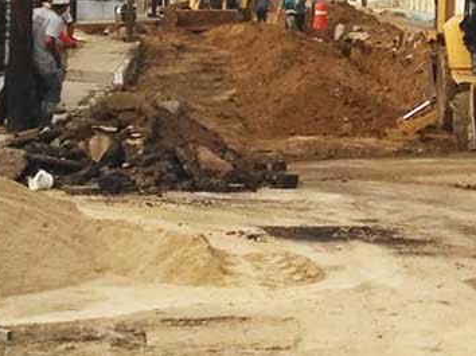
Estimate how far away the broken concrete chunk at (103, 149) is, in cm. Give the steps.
Edges: (86, 149), (121, 149)
True size ≈ 34.6 cm
Size in pixels = 121 - 86 = 35 px
Focal length ≈ 1490 px
Depth = focal length × true size / size in pixels = 1490 × 34.6 / 35 = 1473.0 cm
